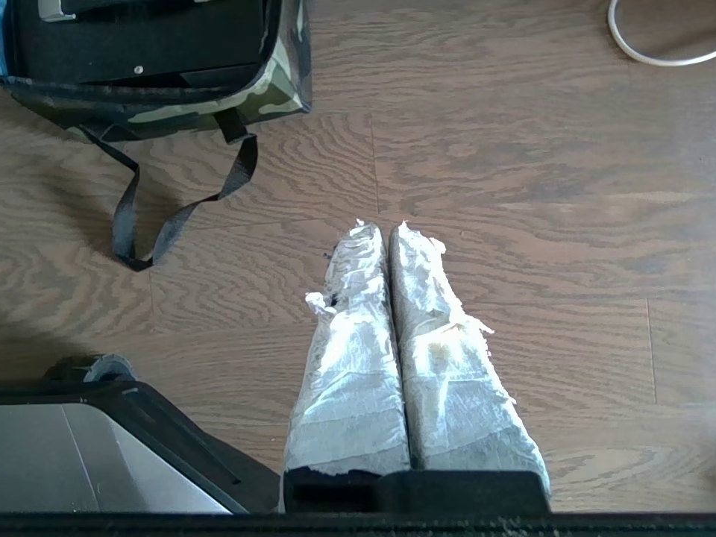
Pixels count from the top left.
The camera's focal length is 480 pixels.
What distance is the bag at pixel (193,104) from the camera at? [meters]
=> It's 0.45 meters away.
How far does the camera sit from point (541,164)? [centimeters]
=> Estimated at 60 centimeters.
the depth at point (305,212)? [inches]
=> 24 inches from the camera.
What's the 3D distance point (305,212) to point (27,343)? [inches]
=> The distance is about 16 inches.
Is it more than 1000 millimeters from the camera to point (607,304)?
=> nope
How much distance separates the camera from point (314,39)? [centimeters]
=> Its depth is about 62 centimeters.
